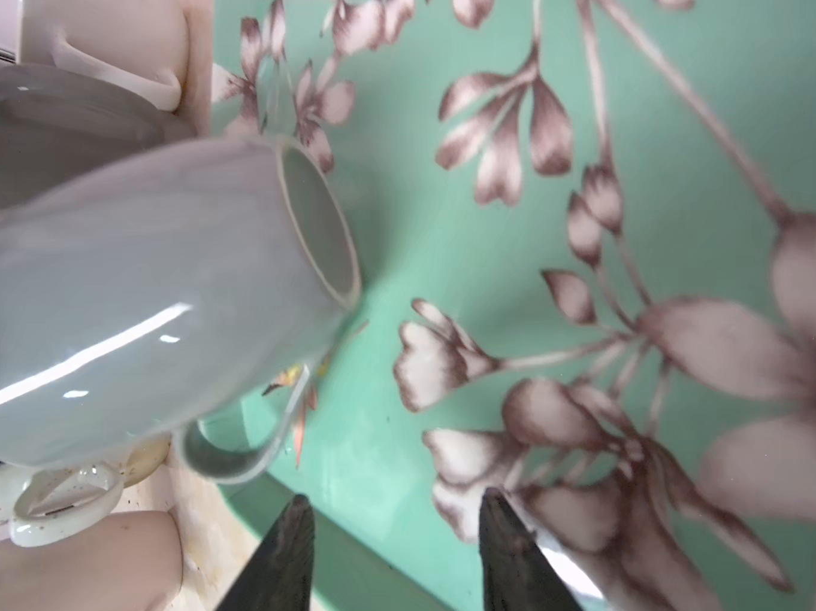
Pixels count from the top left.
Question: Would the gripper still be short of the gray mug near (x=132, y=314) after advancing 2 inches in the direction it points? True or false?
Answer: false

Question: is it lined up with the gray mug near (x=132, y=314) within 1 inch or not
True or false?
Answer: false

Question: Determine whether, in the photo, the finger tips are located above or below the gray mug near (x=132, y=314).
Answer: below

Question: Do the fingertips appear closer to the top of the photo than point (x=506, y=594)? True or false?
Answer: true

